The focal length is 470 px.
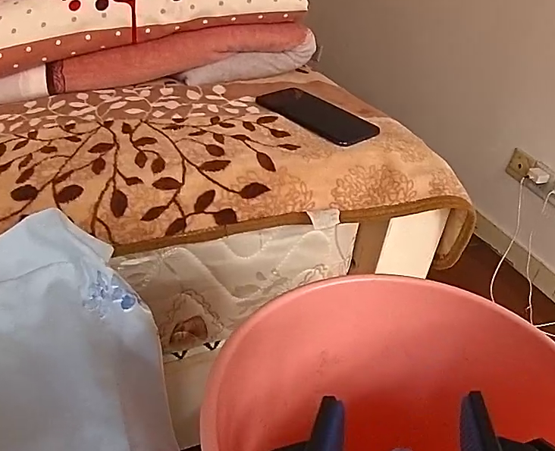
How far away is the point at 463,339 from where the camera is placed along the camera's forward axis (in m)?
0.29

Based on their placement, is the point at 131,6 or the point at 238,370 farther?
the point at 131,6

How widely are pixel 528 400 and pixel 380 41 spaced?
1753 mm

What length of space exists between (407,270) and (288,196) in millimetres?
224

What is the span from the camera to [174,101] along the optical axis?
0.56m

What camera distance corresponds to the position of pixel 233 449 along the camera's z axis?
0.742ft

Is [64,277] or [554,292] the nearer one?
[64,277]

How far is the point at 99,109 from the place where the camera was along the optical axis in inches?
20.35

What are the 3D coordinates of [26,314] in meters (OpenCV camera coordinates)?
(-0.167, 0.050, 0.269)

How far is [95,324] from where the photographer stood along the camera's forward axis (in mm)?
266

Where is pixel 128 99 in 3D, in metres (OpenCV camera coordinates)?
(-0.192, -0.158, 0.552)

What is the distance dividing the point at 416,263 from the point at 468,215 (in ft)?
0.31

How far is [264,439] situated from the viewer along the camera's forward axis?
11.35 inches

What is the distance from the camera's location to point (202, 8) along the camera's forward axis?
0.54 meters

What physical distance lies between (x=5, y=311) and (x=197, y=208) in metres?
0.20

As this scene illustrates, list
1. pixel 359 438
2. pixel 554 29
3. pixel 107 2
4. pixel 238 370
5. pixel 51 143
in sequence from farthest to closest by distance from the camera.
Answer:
pixel 554 29
pixel 107 2
pixel 51 143
pixel 359 438
pixel 238 370

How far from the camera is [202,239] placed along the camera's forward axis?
0.42 meters

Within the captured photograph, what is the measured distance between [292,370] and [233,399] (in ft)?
0.24

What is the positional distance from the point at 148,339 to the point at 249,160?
226mm

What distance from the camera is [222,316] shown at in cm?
49.6

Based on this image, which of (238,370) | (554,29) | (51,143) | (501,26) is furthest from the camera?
(501,26)

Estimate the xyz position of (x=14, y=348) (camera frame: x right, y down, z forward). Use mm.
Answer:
(-168, 66, 251)

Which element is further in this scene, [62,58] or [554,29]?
[554,29]
